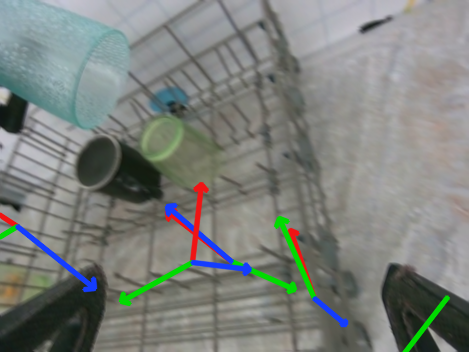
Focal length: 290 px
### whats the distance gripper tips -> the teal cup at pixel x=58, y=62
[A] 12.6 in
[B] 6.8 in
B

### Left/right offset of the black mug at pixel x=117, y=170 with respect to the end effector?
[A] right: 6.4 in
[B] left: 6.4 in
B

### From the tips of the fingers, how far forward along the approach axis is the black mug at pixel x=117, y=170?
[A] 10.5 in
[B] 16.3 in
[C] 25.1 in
A

